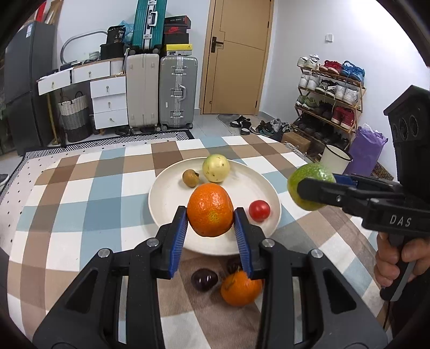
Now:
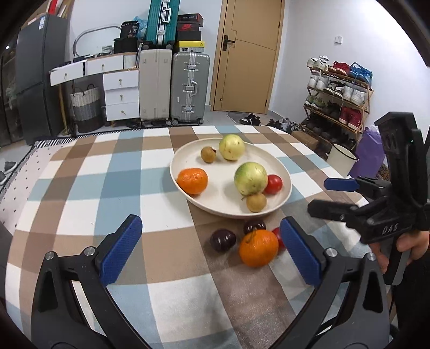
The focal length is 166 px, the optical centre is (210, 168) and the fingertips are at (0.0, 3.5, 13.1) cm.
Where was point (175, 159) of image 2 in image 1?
[155, 186]
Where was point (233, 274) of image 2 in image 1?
[216, 311]
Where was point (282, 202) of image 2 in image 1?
[271, 231]
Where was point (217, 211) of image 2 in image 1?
[197, 251]
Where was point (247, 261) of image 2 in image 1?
[229, 302]
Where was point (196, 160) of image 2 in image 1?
[178, 184]
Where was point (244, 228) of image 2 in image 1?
[227, 265]
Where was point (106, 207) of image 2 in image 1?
[88, 241]
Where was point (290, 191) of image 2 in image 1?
[279, 215]
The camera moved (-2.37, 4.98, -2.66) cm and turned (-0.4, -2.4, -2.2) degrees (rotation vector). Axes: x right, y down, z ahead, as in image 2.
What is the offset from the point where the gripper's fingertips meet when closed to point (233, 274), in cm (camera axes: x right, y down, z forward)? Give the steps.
Same point in image 1: (216, 311)
Lens distortion: too large to triangulate
Depth by eye ≈ 19.0 cm
Right of the camera ≈ 3.1 cm
Down from the camera ≈ 14.3 cm
Offset = (right, down, depth) - fingertips = (3.1, 14.3, 19.0) - (0.0, 3.5, 13.1) = (3.1, 10.8, 5.9) cm
Between the fingers? no
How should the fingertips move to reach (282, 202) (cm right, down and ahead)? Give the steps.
Same point in image 1: (271, 231)
Lens distortion: too large to triangulate
Depth by eye ≈ 26.6 cm
Right of the camera ≈ 12.5 cm
Down from the camera ≈ 6.0 cm
Offset = (right, down, depth) - fingertips = (12.5, 6.0, 26.6) - (0.0, 3.5, 13.1) = (12.5, 2.5, 13.5) cm
Between the fingers? no
